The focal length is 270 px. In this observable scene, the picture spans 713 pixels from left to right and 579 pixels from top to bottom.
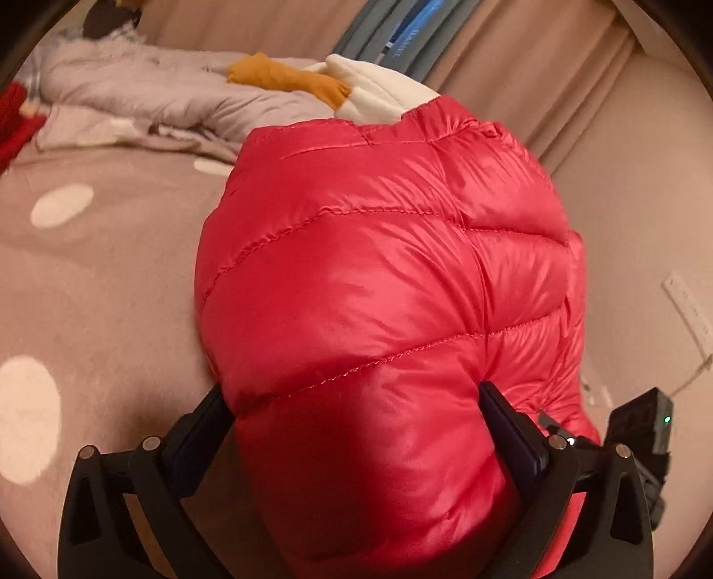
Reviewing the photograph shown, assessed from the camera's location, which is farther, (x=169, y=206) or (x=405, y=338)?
(x=169, y=206)

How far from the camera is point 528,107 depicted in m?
0.80

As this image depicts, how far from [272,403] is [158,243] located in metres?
0.14

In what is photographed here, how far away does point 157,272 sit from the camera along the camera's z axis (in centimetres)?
13.1

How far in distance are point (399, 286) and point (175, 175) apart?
0.25 m

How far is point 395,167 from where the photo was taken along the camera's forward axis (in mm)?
90

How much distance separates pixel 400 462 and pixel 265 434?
0.04 metres

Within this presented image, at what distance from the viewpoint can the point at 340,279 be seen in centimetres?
7.3

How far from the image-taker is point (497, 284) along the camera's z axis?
0.09 meters

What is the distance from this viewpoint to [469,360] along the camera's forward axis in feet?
0.28

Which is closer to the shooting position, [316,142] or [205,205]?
[316,142]

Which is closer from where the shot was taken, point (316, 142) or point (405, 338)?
point (405, 338)

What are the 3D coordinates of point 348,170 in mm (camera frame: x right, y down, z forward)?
(-3, -47, 87)

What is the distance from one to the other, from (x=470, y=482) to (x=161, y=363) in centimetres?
13.5

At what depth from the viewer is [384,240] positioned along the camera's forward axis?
0.08 m

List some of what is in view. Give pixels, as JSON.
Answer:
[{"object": "soft polka-dot bed", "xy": [101, 277]}]

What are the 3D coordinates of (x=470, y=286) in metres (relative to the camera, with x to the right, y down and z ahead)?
(0.038, -0.007, 0.087)

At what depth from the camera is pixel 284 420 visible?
7.0 cm
